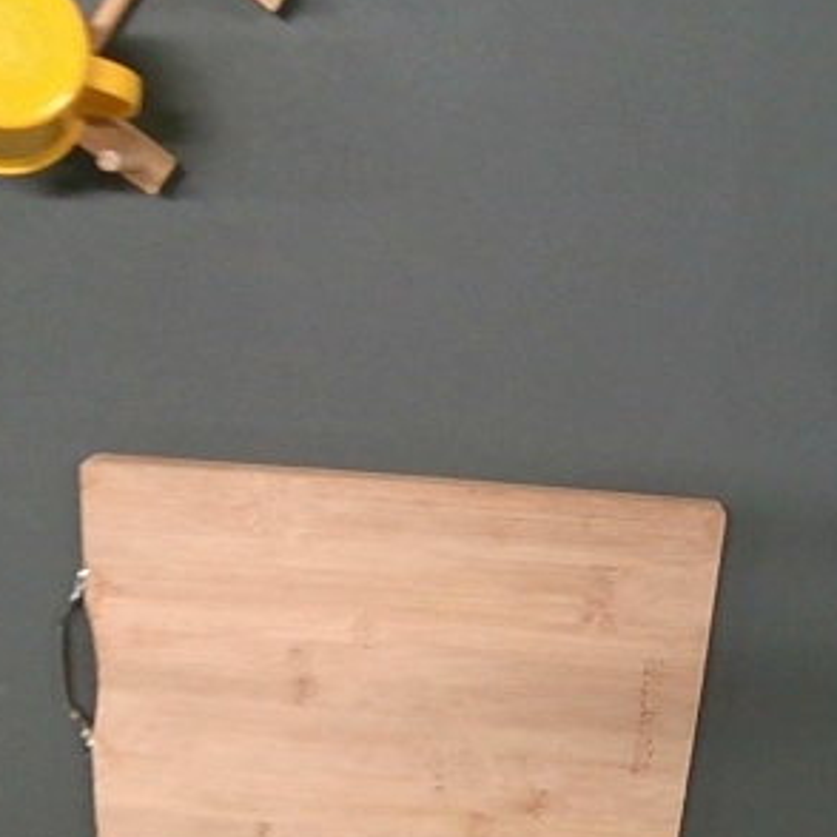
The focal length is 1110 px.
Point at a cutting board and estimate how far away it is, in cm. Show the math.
Pixel: (425, 684)
Edges: (94, 656), (696, 706)
Size in the image = sqrt((696 - 94)^2 + (706 - 656)^2) = 604 px
Actual size: about 32.7 cm
Depth = focal length * actual size / size in the image = 1110 * 32.7 / 604 = 60.1 cm
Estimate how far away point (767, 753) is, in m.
0.604
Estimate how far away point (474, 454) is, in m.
0.566
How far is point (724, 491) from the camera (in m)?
0.563
